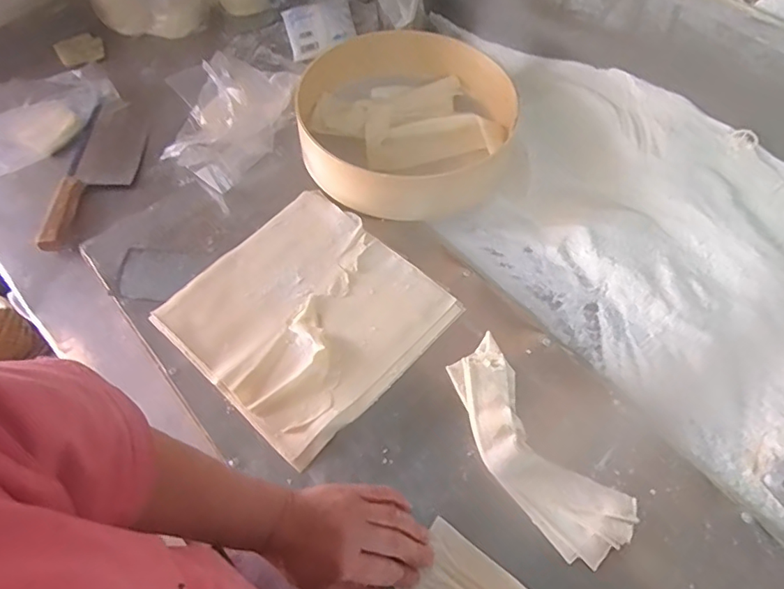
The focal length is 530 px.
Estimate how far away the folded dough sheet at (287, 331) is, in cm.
59.3
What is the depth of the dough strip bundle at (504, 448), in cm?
51.1
